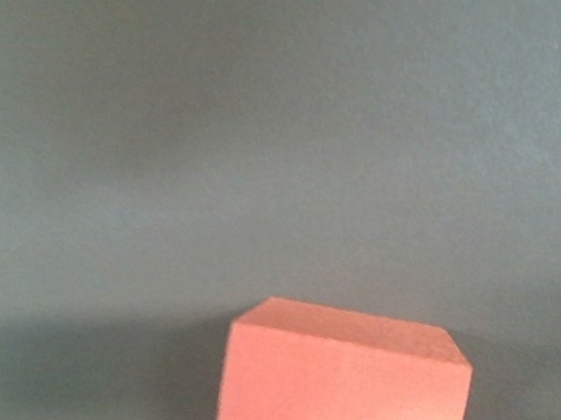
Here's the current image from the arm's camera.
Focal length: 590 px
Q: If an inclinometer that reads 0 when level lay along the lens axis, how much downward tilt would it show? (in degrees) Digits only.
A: 81
